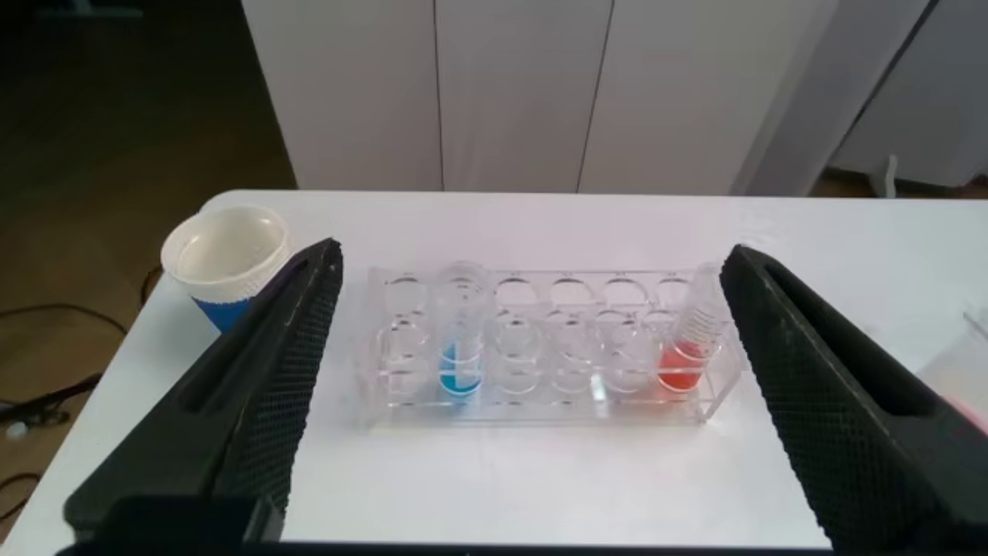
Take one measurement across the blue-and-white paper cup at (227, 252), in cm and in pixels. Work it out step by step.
Physical size ≈ 7.6 cm
Endpoints: (189, 291), (270, 210)
Size in pixels = √((270 - 189)² + (291 - 210)²) = 115 px
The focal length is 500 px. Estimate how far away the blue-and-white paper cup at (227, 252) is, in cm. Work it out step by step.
Depth = focal length × physical size / size in pixels = 500 × 7.6 / 115 = 33.0 cm
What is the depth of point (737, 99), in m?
1.026
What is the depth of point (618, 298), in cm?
33.5
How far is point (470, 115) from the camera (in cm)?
131.8
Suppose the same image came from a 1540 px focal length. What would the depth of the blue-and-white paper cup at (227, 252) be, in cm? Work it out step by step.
Depth = focal length × physical size / size in pixels = 1540 × 7.6 / 115 = 101.8 cm
